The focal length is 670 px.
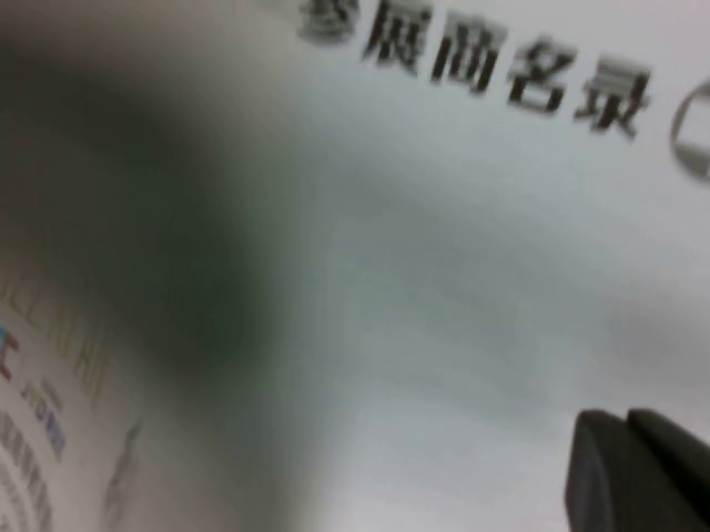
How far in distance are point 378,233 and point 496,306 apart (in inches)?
1.24

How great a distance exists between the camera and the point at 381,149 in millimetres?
155

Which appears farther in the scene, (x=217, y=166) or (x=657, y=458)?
(x=217, y=166)

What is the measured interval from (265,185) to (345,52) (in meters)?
0.036

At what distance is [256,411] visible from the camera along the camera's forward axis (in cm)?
16.7

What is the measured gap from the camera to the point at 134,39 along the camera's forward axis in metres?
0.171

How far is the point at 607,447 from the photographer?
100 mm

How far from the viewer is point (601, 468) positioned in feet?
0.319

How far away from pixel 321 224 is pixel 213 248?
0.029 meters

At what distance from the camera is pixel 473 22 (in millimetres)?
145

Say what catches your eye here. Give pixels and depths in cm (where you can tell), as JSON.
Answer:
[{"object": "white inner page", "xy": [477, 222], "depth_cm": 14.9}, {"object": "cover", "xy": [67, 367]}]

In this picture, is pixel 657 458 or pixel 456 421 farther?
pixel 456 421

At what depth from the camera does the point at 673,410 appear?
5.46 inches

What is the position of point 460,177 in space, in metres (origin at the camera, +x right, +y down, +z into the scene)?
(0.024, -0.023, 0.149)

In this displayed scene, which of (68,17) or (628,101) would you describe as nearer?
(628,101)

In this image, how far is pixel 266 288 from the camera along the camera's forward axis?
165 mm

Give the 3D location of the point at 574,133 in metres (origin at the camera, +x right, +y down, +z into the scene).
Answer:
(0.046, -0.031, 0.142)

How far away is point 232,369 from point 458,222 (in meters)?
0.067
